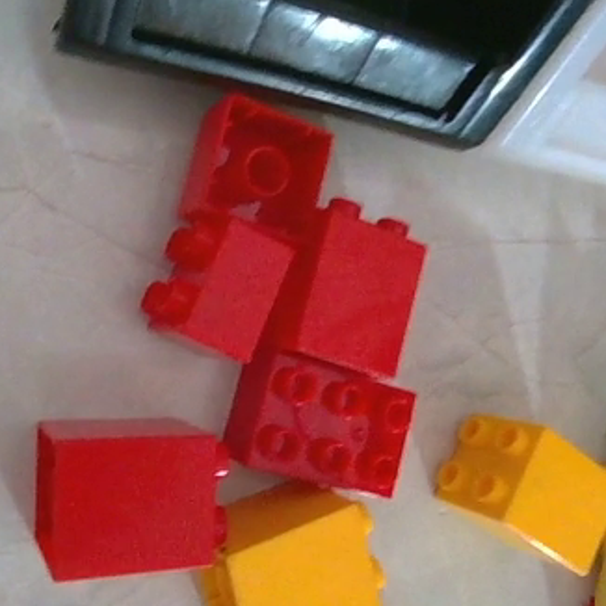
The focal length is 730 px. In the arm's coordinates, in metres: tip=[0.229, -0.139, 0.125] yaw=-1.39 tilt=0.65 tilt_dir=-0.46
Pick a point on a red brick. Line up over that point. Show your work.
Red brick: pixel (125, 497)
Going straight down, the gripper lands at: (90, 474)
Error right in the image ≈ 0.008 m
Error up in the image ≈ -0.006 m
Image right, in the arm's axes = (cos(yaw), sin(yaw)) = (cos(-1.39), sin(-1.39)) = (0.180, -0.984)
Image up, in the arm's axes = (-sin(yaw), cos(yaw)) = (0.984, 0.180)
Move = error right * image right + error up * image up = 0.008 * (0.180, -0.984) + (-0.006) * (0.984, 0.180) = (-0.004, -0.009) m
New position = tip + move = (0.229, -0.139) + (-0.004, -0.009) = (0.225, -0.148) m
Length of the move = sqrt((-0.004)^2 + (-0.009)^2) = 0.010 m
Lined up before moving (within 0.02 m)? 0.010 < 0.02, so yes
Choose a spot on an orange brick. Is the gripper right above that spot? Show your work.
Orange brick: pixel (298, 573)
Going straight down, the gripper lands at: (90, 474)
Error right in the image ≈ 0.052 m
Error up in the image ≈ -0.029 m
Image right, in the arm's axes = (cos(yaw), sin(yaw)) = (cos(-1.39), sin(-1.39)) = (0.180, -0.984)
Image up, in the arm's axes = (-sin(yaw), cos(yaw)) = (0.984, 0.180)
Move = error right * image right + error up * image up = 0.052 * (0.180, -0.984) + (-0.029) * (0.984, 0.180) = (-0.019, -0.056) m
New position = tip + move = (0.229, -0.139) + (-0.019, -0.056) = (0.210, -0.195) m
Length of the move = sqrt((-0.019)^2 + (-0.056)^2) = 0.059 m
Lined up (within 0.02 m)? 0.059 >= 0.02, so no
